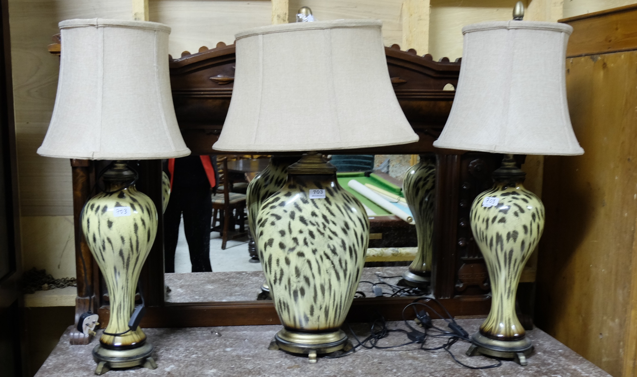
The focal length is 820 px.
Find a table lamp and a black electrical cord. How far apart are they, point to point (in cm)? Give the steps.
Table lamp: at (510, 126), depth ≈ 190.4 cm
Black electrical cord: at (416, 333), depth ≈ 215.4 cm
Offset across the image ≈ 55.9 cm
Depth offset = 215.4 − 190.4 = 25.0 cm
Total distance = √(offset across the image² + depth offset²) = √(55.9² + 25.0²) = 61.2 cm
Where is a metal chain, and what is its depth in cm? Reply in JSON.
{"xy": [43, 281], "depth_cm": 238.5}
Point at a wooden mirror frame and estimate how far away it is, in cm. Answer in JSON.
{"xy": [202, 132], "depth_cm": 214.7}
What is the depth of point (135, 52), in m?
1.842
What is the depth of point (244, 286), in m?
2.249
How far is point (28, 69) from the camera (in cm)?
231.6
